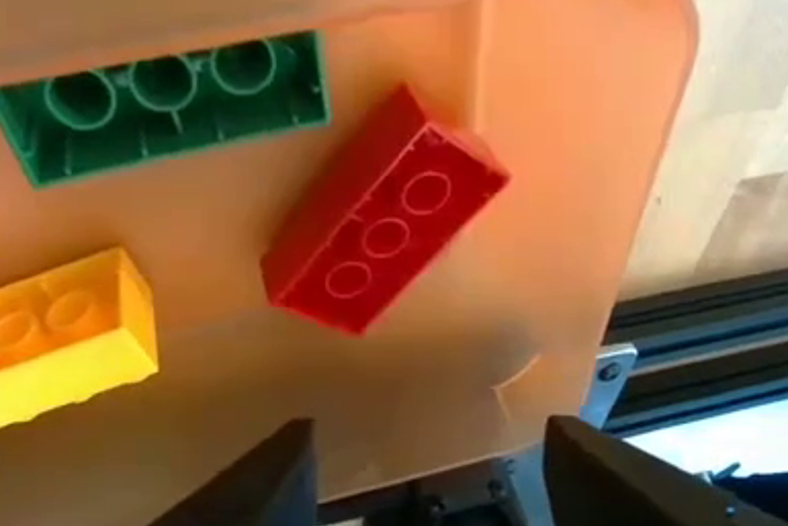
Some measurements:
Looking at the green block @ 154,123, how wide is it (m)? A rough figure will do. about 0.02 m
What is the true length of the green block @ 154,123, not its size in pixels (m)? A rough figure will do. about 0.06 m
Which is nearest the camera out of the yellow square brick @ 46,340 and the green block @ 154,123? the green block
